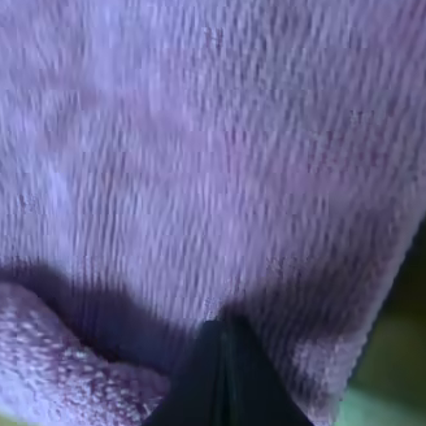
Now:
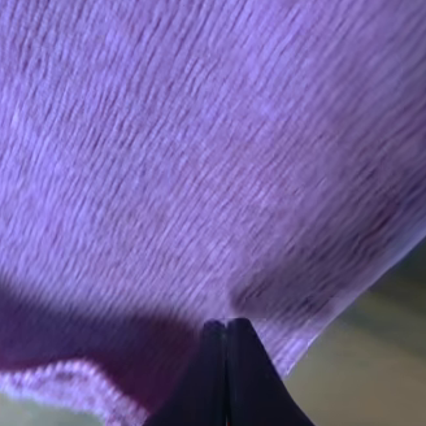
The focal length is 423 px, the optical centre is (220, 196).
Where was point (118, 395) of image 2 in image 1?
out of view
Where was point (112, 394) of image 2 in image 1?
out of view
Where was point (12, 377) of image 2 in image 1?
out of view
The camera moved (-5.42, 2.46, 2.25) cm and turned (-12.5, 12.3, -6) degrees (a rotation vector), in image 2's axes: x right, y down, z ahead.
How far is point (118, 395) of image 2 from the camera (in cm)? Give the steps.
Same point in image 1: out of view, so can't triangulate
Estimated depth ≈ 12.2 cm
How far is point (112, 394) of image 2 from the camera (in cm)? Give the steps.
Same point in image 1: out of view, so can't triangulate
Estimated depth ≈ 12.3 cm
